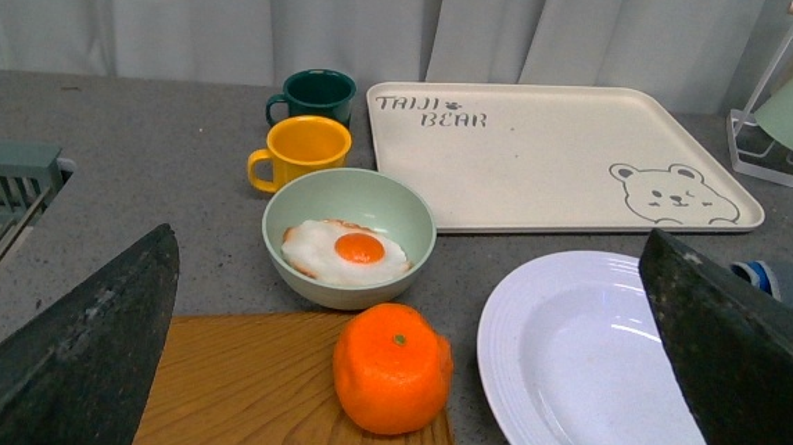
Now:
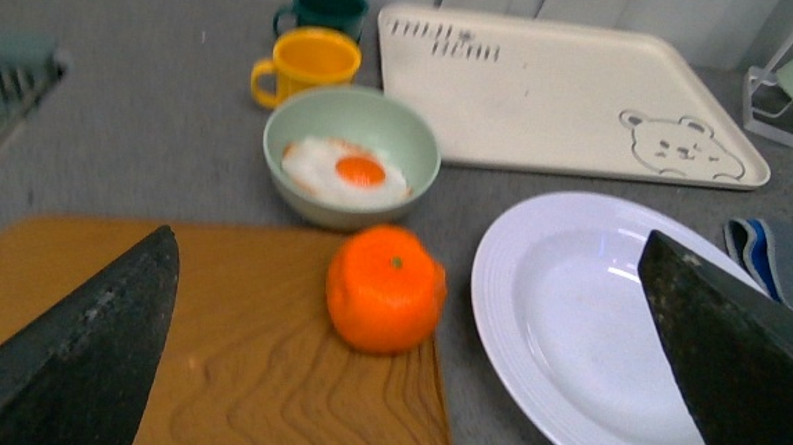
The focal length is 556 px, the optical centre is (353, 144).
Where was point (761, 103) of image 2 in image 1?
[747, 143]
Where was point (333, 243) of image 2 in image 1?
[338, 323]
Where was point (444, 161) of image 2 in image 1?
[440, 231]
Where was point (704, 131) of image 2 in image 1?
[695, 176]
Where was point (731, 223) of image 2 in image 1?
[732, 267]
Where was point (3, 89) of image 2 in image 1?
[10, 198]
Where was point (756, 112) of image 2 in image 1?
[742, 154]
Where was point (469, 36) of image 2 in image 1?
[455, 106]
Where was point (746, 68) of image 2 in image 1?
[727, 111]
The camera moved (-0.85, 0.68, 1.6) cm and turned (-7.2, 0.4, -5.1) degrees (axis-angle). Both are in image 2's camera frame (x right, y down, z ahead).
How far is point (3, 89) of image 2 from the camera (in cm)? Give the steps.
Match in image 1: (10, 198)
Lens distortion: small
Without the rotation = (10, 198) rotated by (7.2, -0.4, 5.1) degrees = (5, 97)
Shift in y = 97 - 89 = 8 px, too small to triangulate
Depth by eye ≈ 56.7 cm
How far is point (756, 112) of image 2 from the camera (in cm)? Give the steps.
Match in image 1: (742, 154)
Lens distortion: small
Without the rotation = (742, 154) rotated by (7.2, -0.4, 5.1) degrees = (738, 119)
Shift in x = 738 - 756 = -18 px
Pixels from centre = 738 - 353 = 385 px
Depth = (focal length * move right - pixels from centre * move ahead) / shift = (556 * (-0.85) - 385 * 1.6) / (-18) = (-472.6 - 616) / (-18) = -1088.6 / (-18) = 60.5 cm
